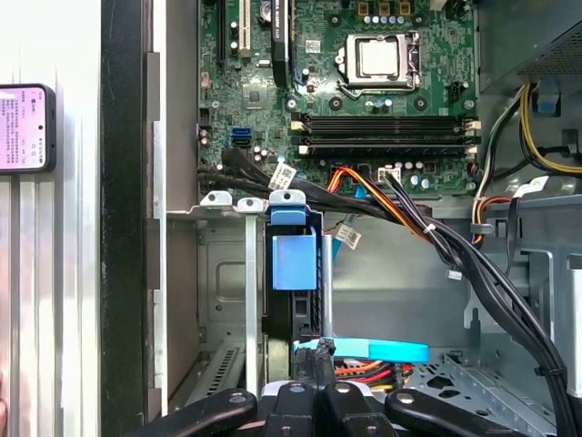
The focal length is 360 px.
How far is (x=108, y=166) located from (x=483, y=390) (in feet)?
0.914

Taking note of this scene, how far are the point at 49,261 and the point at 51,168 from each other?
0.279 feet

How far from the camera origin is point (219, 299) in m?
0.327

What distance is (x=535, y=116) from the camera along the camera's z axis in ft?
1.082

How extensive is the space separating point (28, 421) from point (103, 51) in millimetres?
347

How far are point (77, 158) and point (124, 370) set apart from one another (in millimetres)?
248

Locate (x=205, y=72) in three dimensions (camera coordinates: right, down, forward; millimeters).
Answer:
(-76, -133, 316)

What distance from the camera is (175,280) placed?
254mm

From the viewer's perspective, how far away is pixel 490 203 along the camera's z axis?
0.969ft

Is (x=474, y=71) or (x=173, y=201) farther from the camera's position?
(x=474, y=71)

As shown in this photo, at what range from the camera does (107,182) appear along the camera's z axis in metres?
0.156

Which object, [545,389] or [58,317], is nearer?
[545,389]

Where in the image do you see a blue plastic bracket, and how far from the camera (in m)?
(293, 259), 0.174 m

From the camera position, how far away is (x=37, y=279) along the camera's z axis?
32.8cm

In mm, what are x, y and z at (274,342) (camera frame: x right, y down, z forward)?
(-8, 60, 178)

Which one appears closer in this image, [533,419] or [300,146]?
[533,419]

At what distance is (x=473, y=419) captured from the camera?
0.100 m

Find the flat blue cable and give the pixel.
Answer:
(377,350)

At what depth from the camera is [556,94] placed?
33.1 centimetres
